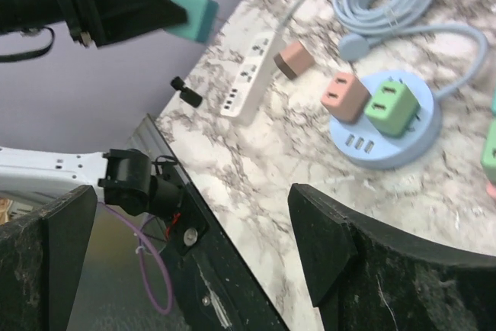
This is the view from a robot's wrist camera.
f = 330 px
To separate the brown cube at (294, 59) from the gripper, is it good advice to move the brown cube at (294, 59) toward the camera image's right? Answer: Yes.
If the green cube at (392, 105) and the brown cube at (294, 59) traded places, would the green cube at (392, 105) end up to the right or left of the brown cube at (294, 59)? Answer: Left.
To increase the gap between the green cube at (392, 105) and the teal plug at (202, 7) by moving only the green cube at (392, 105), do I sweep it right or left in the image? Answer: Right.
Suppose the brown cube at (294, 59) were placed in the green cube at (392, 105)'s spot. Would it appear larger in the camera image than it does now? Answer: Yes.
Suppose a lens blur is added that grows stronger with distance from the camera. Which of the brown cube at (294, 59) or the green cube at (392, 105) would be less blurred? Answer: The green cube.
